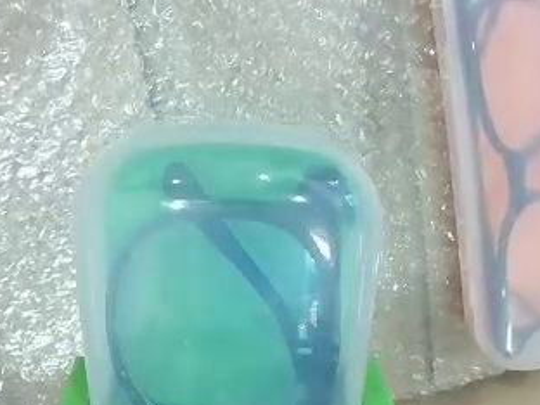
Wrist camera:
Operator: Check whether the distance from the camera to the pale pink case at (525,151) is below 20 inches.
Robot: Yes
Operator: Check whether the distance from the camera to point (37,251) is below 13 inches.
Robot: Yes
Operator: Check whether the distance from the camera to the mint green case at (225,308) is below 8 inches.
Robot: Yes
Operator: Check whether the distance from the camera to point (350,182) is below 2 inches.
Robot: No
